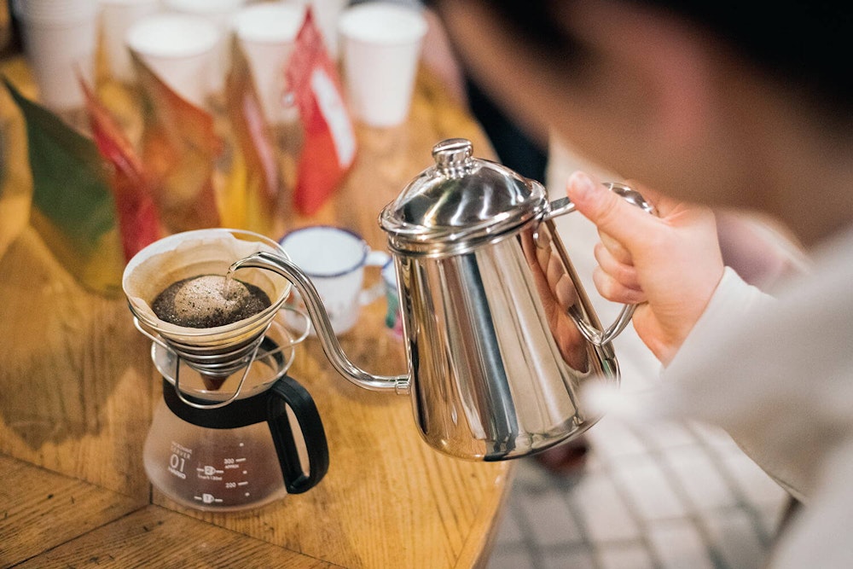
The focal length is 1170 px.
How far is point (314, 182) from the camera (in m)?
1.11
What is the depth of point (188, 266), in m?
0.82
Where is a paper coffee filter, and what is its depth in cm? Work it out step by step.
Pixel: (195, 264)
Opposite edges: (122, 282), (287, 281)
Apparent size = √((287 - 122)² + (282 - 281)²) = 165 px
Physical size ≈ 11.6 cm
Depth = focal length × physical size / apparent size = 1170 × 11.6 / 165 = 82.3 cm
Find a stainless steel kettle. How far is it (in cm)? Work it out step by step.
Pixel: (484, 312)
Opposite edges: (432, 152), (542, 449)
Apparent size = √((542 - 432)² + (449 - 152)²) = 317 px
Physical size ≈ 19.2 cm
Depth = focal length × physical size / apparent size = 1170 × 19.2 / 317 = 70.9 cm
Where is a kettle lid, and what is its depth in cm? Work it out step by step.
Pixel: (460, 203)
Opposite edges: (380, 223), (538, 182)
Apparent size = √((538 - 380)² + (223 - 182)²) = 163 px
Physical size ≈ 9.7 cm
Depth = focal length × physical size / apparent size = 1170 × 9.7 / 163 = 69.6 cm
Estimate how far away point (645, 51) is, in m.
0.51
